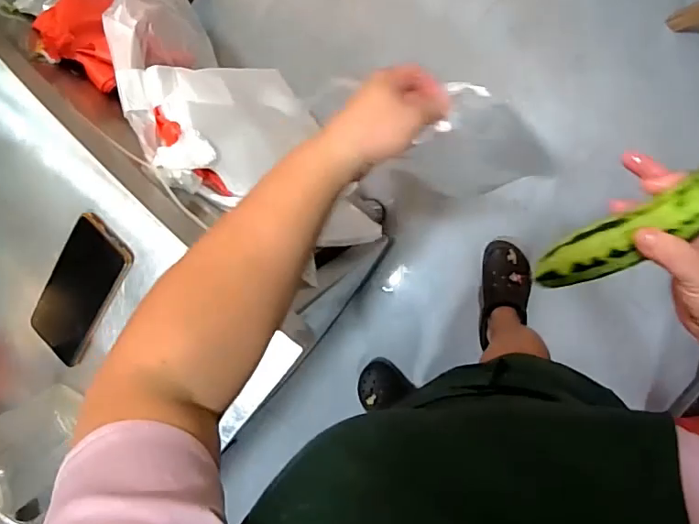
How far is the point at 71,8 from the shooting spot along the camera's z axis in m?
0.68

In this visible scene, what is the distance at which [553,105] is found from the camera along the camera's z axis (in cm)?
114.7

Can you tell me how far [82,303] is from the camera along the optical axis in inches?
21.47

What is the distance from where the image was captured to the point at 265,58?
1.28 m

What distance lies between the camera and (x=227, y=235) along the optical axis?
1.141 ft

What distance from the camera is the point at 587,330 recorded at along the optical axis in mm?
1188

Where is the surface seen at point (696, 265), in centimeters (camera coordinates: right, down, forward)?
(22.0, 0.5, 31.1)

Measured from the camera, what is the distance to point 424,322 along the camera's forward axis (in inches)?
51.01

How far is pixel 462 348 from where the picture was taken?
1274 millimetres

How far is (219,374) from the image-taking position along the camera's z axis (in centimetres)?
33.1

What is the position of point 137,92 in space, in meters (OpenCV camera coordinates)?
(-0.263, -0.206, 0.637)
